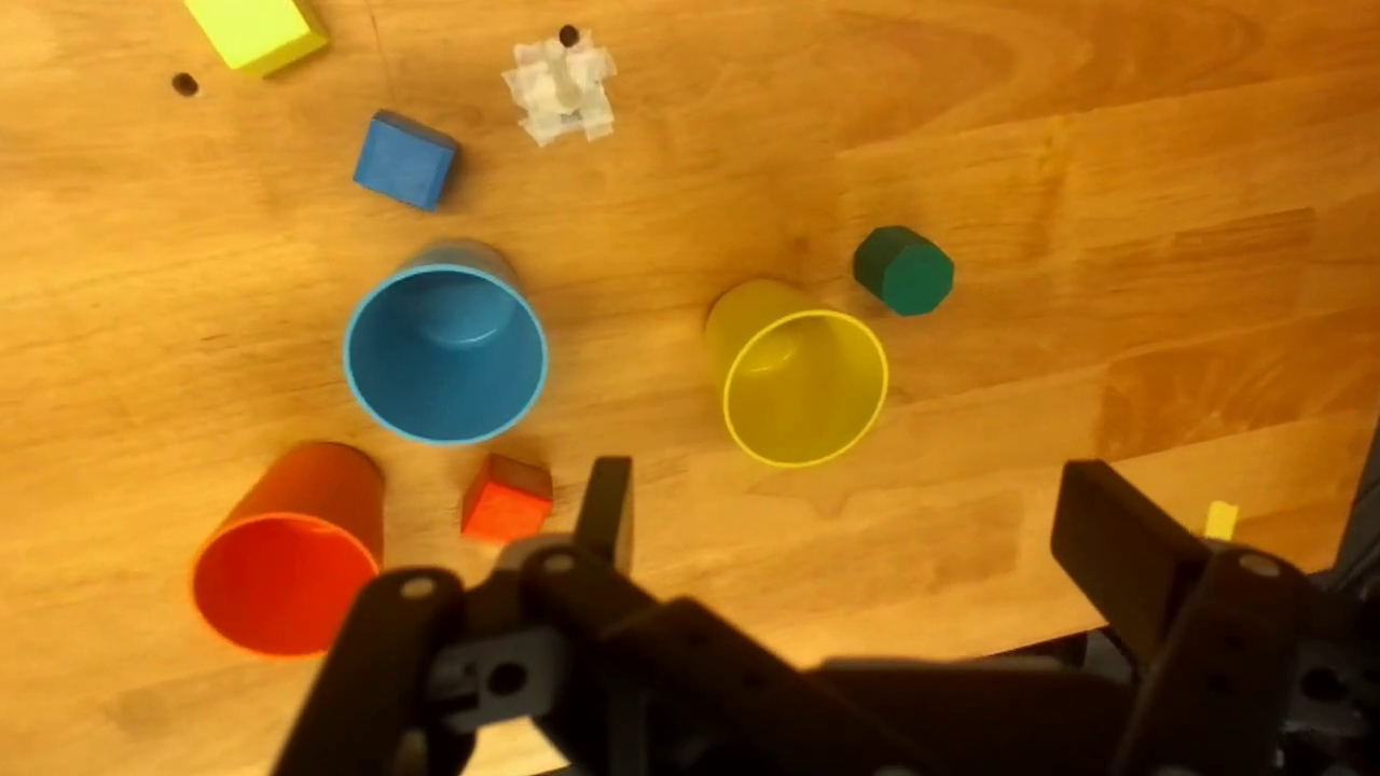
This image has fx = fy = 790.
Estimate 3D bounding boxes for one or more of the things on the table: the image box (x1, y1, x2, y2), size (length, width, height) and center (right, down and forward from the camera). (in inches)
green block: [853, 226, 954, 316], [1.5, 1.4, 1.6], [4.3, -2.5, 16.2] in
blue cup: [344, 240, 549, 445], [3.2, 3.0, 3.4], [-4.2, -1.1, 13.9] in
yellow cup: [705, 279, 888, 468], [3.1, 3.0, 3.3], [1.8, -0.6, 15.5] in

